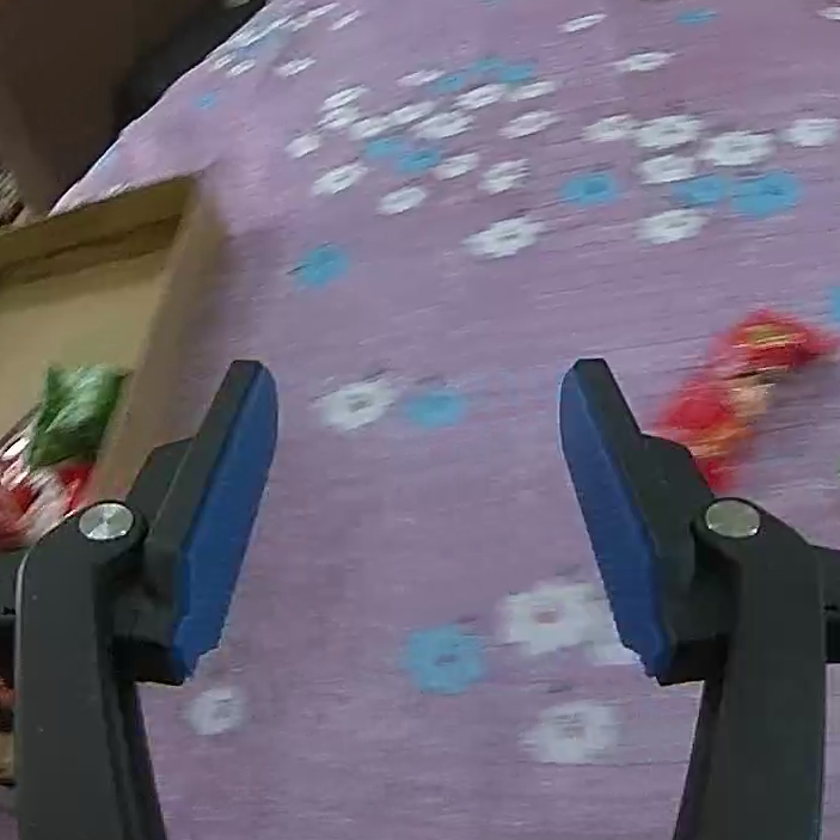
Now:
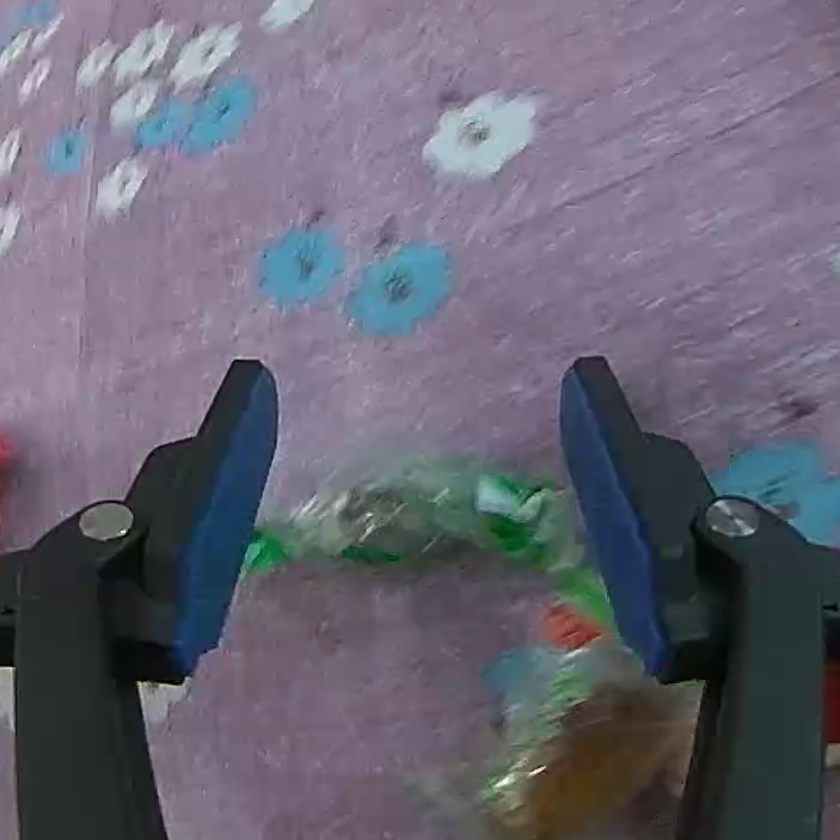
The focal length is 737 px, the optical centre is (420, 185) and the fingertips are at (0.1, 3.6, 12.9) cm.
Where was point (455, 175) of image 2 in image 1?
out of view
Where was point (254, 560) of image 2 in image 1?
out of view
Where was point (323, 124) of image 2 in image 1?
out of view
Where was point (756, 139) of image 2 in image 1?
out of view
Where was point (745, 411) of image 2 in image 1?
out of view
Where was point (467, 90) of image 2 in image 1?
out of view
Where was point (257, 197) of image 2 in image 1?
[819, 255]
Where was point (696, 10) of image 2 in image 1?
out of view
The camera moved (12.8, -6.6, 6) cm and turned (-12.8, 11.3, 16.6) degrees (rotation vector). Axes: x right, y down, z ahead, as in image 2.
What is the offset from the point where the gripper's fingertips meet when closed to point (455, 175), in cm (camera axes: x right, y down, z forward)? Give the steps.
Same point in image 1: out of view, so can't triangulate
Estimated depth ≈ 16.4 cm
Right of the camera = (x − centre x) × depth ÷ focal length = (455 − 420) × 16.4 ÷ 737 = 0.8 cm
Down from the camera = (y − centre y) × depth ÷ focal length = (175 − 185) × 16.4 ÷ 737 = -0.2 cm
From the fingertips = (right, down, depth) − fingertips = (0.8, -0.2, 16.4) − (0.1, 3.6, 12.9) = (0.7, -3.8, 3.5) cm
Between the fingers? no
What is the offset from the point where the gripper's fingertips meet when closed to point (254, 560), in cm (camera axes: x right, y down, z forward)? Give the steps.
Same point in image 1: out of view, so can't triangulate
Estimated depth ≈ 12.9 cm
Right of the camera ≈ -3.3 cm
Down from the camera ≈ 7.4 cm
From the fingertips = (right, down, depth) − fingertips = (-3.3, 7.4, 12.9) − (0.1, 3.6, 12.9) = (-3.4, 3.8, 0.0) cm
Between the fingers? no
